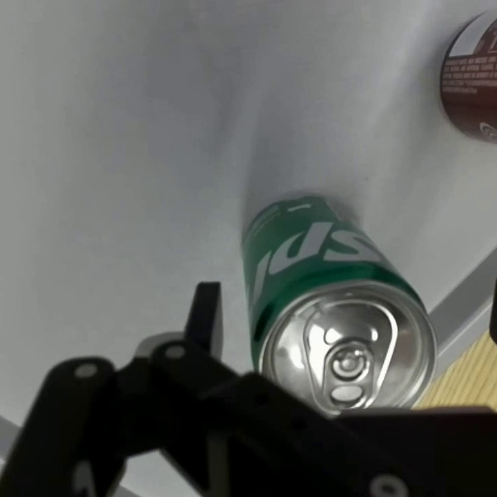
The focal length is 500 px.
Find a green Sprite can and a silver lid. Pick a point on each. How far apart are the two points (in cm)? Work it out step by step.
Green Sprite can: pixel (339, 322), depth ≈ 14.7 cm
Silver lid: pixel (348, 353), depth ≈ 15.0 cm
Difference in the image plane ≈ 1.0 cm
Depth difference = 15.0 - 14.7 = 0.3 cm
Straight-line distance = sqrt(difference in the image plane^2 + depth difference^2) = sqrt(1.0^2 + 0.3^2) = 1.0 cm
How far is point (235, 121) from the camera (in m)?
0.23
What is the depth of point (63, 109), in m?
0.22
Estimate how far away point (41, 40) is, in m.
0.21
